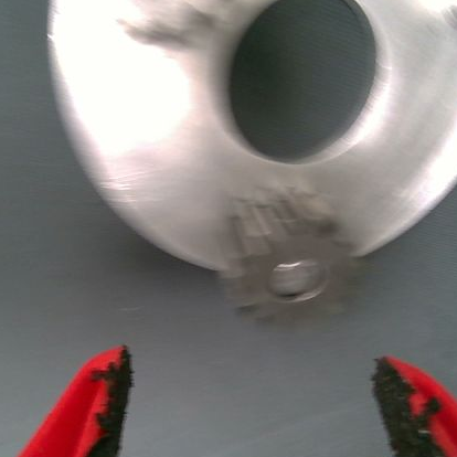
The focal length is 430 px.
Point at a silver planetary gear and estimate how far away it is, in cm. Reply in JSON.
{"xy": [290, 267], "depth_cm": 12.9}
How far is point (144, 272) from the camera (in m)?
0.157
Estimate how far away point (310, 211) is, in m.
0.141
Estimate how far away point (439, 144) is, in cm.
14.0
